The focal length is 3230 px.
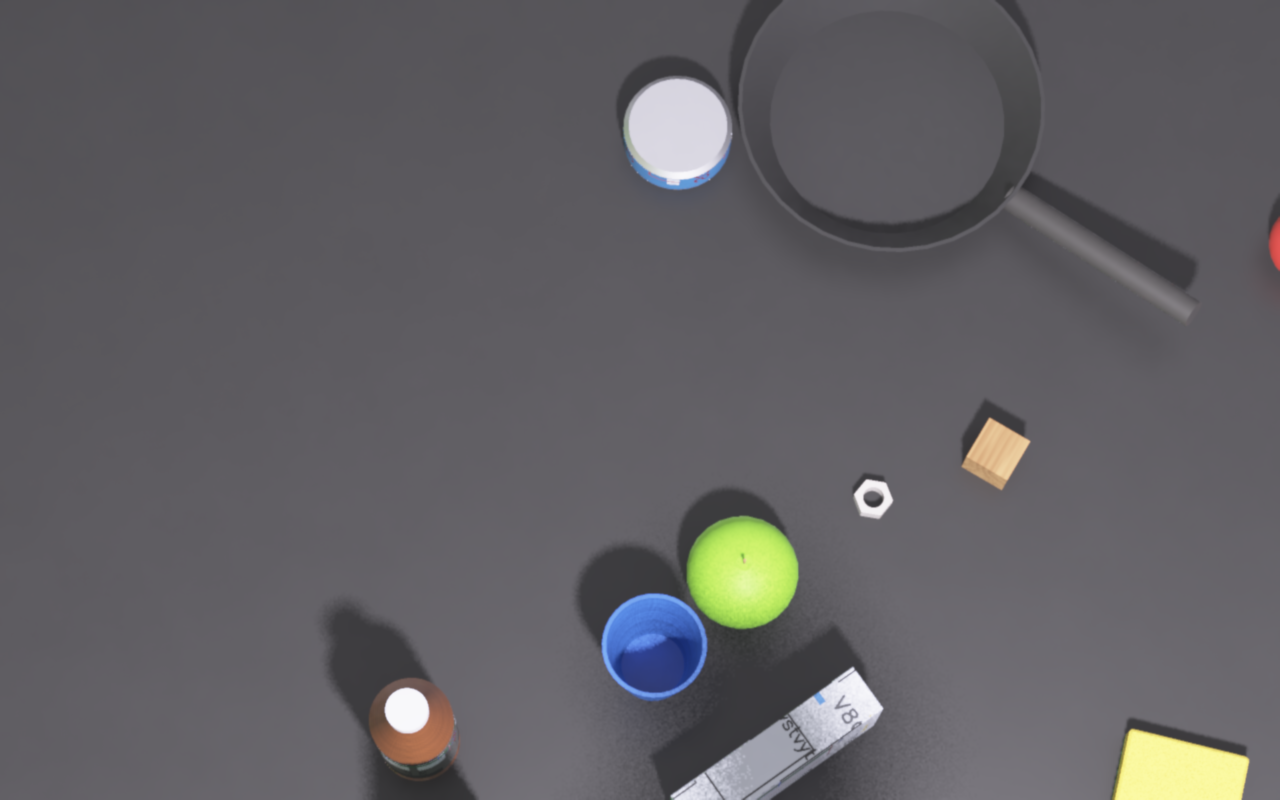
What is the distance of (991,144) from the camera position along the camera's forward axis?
255.8 centimetres

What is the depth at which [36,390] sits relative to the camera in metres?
2.51

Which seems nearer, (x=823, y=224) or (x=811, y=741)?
(x=811, y=741)

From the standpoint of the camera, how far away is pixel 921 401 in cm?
251.2

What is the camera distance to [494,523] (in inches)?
97.86

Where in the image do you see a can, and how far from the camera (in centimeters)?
[677, 132], 252.5 centimeters

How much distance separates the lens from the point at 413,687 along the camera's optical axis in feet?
7.62

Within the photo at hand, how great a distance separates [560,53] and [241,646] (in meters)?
0.54

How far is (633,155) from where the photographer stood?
2524 millimetres

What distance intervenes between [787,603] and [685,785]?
0.552 feet

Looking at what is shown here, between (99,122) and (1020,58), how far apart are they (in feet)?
2.39

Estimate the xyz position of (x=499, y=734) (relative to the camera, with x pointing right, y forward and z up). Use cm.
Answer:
(-10.6, 244.7, -25.3)

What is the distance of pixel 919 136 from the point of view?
2.56 metres

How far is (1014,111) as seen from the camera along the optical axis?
2.55 m

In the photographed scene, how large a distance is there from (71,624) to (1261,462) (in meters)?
0.92

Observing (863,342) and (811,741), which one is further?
(863,342)

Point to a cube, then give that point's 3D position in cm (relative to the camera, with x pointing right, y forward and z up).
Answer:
(995,453), at (27.1, 246.6, -4.1)

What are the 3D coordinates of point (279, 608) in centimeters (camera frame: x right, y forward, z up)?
(-27.5, 246.8, -15.9)
